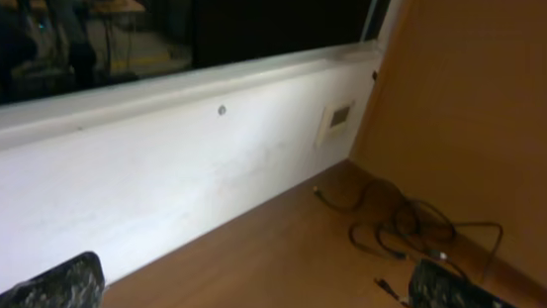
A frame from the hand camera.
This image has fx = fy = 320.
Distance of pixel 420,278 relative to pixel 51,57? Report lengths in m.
0.548 m
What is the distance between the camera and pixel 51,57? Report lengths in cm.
45.9 cm
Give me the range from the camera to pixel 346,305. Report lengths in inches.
26.9 in
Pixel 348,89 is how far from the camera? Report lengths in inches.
35.2 in
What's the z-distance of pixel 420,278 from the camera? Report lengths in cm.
9.3 cm
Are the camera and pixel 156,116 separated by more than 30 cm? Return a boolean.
true
